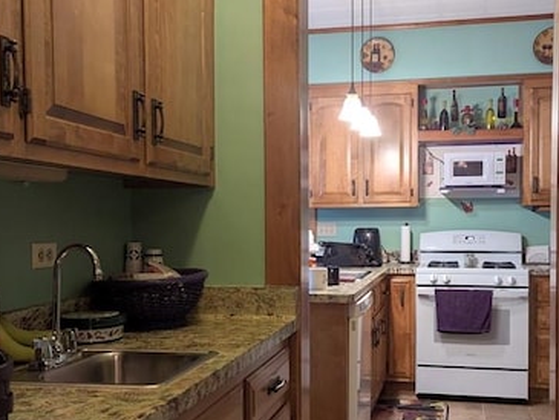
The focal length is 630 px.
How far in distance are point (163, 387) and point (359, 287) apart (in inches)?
82.6

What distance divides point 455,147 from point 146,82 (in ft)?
11.7

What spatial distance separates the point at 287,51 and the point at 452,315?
103 inches

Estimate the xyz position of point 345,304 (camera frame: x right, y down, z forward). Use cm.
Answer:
(31, 44, 289)

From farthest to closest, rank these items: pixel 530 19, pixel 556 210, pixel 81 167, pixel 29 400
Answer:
pixel 530 19 > pixel 556 210 > pixel 81 167 > pixel 29 400

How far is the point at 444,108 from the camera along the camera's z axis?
4.92m

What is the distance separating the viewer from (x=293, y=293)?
2.04 meters

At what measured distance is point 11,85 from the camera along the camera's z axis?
1.20 meters

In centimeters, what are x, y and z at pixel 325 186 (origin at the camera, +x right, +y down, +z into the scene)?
(36, -18, 489)

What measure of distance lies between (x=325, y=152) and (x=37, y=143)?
12.1 ft

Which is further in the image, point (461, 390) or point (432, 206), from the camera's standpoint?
point (432, 206)

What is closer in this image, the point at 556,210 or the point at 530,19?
the point at 556,210

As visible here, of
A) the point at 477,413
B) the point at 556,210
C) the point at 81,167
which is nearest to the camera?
the point at 81,167

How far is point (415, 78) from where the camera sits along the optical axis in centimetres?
486

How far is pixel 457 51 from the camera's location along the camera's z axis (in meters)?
4.81

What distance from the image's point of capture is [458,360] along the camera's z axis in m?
4.18

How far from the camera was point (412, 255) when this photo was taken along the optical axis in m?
4.96

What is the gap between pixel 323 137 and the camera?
4.87 m

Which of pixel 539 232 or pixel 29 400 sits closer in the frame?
pixel 29 400

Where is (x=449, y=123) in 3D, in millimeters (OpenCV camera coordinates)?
(1308, -661, 4823)

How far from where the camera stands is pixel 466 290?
4117 mm

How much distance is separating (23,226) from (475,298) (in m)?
3.14

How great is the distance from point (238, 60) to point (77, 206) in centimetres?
70
